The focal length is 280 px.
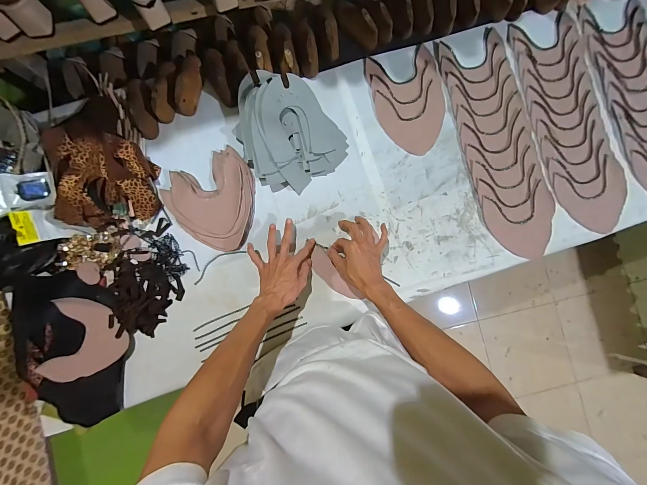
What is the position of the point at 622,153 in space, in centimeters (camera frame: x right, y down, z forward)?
(70.7, -21.1, 66.9)

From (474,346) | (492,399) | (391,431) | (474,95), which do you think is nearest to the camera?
(391,431)

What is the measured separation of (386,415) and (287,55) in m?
0.685

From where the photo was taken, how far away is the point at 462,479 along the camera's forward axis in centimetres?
19.8

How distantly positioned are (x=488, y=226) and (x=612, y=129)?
1.259 ft

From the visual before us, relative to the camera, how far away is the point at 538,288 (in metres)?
1.455

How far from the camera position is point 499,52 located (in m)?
0.688

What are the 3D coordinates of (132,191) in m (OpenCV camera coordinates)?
(-0.400, -0.107, 0.590)

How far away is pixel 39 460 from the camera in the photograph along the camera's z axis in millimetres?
669

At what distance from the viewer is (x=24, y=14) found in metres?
0.484

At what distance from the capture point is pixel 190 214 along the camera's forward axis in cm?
62.8

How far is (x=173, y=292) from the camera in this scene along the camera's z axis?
627 millimetres

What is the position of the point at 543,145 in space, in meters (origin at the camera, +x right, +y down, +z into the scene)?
(0.520, -0.231, 0.668)

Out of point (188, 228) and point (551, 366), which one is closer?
point (188, 228)

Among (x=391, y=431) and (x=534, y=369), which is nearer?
(x=391, y=431)

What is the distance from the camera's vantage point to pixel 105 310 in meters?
0.605

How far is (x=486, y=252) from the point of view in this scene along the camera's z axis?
0.652m

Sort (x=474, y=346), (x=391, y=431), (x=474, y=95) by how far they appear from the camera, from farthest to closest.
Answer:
(x=474, y=346)
(x=474, y=95)
(x=391, y=431)

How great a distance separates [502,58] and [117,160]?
901 millimetres

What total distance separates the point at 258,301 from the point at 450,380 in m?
0.328

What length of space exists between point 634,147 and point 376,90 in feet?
2.060

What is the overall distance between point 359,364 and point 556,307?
5.161 ft

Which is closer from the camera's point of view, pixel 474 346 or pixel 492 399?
pixel 492 399
